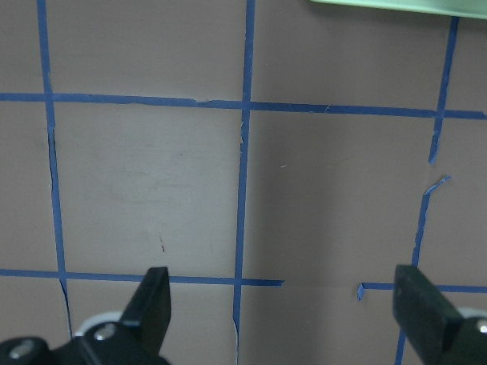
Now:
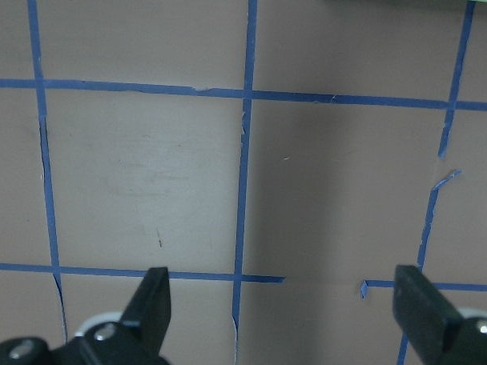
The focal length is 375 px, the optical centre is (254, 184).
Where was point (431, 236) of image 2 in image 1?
[424, 239]
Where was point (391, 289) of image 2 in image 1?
[388, 290]
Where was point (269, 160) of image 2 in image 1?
[267, 168]
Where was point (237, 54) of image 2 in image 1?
[235, 67]
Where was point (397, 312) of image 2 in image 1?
on the gripper
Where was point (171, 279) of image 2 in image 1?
[173, 283]
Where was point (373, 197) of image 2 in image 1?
[367, 202]
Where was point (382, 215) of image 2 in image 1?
[376, 220]
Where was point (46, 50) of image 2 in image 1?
[55, 66]
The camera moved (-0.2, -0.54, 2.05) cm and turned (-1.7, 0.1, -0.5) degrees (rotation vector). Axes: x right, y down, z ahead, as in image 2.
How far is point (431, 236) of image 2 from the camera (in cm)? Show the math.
Same point in image 1: (424, 239)
Lens distortion: small
With the camera's turn undone = (424, 239) rotated by (1.7, -0.1, 0.5) degrees = (422, 229)
Shift in x = 422 - 431 = -9 px, too small to triangulate
Depth by eye: about 48.2 cm
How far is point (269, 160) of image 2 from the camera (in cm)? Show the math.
Same point in image 1: (267, 168)
Lens distortion: small
With the camera's turn undone = (267, 168) rotated by (1.7, -0.1, 0.5) degrees = (267, 157)
Shift in y = 157 - 160 = -3 px, too small to triangulate
Depth by eye: about 45.2 cm
